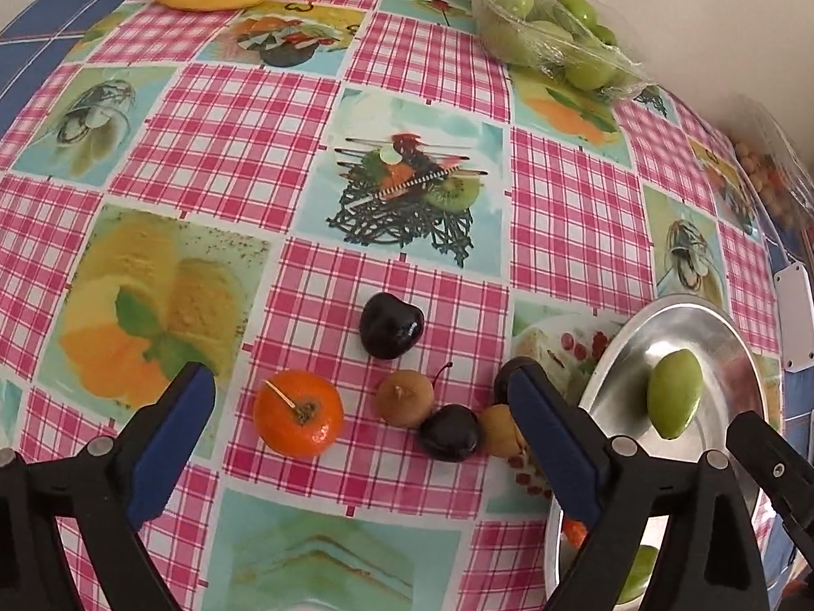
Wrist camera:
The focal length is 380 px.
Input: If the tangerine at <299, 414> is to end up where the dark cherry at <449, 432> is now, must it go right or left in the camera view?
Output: Right.
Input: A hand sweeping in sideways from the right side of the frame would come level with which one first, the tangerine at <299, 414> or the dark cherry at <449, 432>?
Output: The dark cherry.
